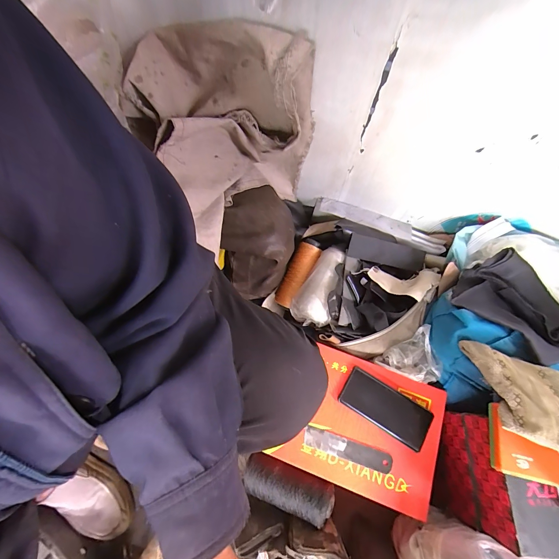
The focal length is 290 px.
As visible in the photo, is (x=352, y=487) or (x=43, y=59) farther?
(x=352, y=487)

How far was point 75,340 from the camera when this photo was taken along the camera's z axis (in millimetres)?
158

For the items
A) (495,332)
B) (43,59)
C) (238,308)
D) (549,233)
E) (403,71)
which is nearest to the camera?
(43,59)

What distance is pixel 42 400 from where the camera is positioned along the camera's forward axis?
0.152m

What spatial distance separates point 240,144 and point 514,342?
598 mm

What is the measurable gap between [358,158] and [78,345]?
54.9 centimetres

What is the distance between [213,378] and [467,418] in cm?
47.4

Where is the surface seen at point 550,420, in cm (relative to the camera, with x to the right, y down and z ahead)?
(35.2, 18.3, 37.5)

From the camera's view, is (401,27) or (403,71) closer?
(401,27)

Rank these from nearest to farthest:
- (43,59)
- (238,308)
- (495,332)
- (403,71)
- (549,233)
(43,59), (238,308), (403,71), (495,332), (549,233)

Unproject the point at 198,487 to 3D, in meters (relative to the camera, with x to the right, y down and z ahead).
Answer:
(-0.060, 0.154, 0.213)

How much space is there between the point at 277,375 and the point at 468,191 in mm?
503

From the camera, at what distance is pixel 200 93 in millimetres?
587

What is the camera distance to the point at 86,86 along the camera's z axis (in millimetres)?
152

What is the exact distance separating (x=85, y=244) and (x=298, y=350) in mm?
210

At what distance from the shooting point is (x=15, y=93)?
4.65 inches

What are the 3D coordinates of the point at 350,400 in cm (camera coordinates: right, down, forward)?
(13.2, 22.7, 54.0)

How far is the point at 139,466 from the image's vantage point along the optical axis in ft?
0.698

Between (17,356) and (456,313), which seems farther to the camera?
(456,313)

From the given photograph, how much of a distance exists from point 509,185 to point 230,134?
1.666 feet

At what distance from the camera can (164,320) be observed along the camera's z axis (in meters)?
0.225

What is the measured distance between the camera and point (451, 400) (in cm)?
54.7

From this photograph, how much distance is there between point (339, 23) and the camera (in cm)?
36.8
